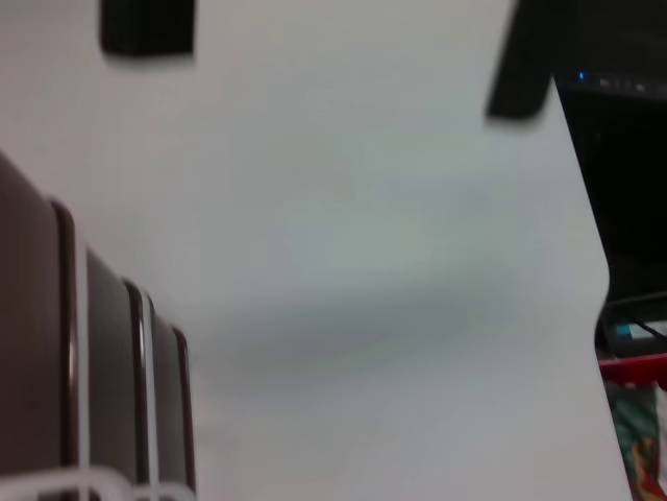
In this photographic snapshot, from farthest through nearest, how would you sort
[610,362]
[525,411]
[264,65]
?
[610,362] > [264,65] > [525,411]

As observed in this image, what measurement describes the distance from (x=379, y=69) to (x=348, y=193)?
0.361 feet

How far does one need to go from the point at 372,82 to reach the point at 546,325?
0.222 metres

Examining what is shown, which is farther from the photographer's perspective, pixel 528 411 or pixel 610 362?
pixel 610 362

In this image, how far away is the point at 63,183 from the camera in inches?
17.93

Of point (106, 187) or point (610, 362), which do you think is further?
point (610, 362)

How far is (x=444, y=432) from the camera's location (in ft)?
1.311

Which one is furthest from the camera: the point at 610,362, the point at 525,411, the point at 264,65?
the point at 610,362

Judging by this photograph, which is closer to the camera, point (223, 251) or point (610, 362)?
point (223, 251)

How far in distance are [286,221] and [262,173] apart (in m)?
0.042

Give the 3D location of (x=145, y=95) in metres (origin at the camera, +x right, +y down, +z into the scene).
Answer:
(-0.140, -0.121, 0.479)

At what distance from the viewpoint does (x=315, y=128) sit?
0.478 m

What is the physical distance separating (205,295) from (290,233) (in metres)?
0.072

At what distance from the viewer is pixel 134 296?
1.074 ft

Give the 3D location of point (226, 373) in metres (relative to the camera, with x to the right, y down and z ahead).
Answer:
(-0.068, 0.074, 0.411)

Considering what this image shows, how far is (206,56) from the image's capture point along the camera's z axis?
49.5 cm

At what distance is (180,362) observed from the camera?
15.96 inches

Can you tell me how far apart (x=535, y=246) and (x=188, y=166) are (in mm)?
254

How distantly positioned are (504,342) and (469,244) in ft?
0.237

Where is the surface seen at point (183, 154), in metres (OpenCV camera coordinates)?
(-0.108, -0.075, 0.465)

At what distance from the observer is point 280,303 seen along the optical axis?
42.8 centimetres

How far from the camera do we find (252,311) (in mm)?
426

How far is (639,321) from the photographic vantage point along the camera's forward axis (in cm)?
112.5
